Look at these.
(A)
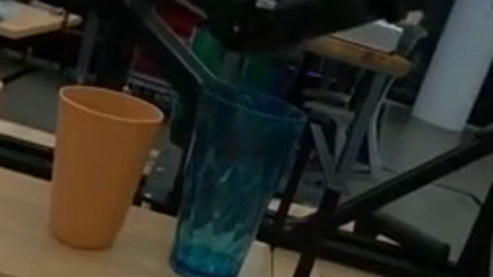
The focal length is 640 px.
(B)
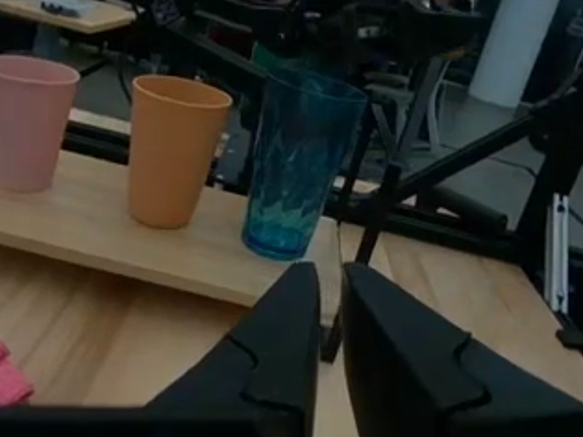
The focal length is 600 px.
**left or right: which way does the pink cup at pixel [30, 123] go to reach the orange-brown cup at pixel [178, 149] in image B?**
right

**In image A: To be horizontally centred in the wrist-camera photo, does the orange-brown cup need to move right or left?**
right

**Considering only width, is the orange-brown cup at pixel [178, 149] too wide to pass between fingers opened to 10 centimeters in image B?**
nope

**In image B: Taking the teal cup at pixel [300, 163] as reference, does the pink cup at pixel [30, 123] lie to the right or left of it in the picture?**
left

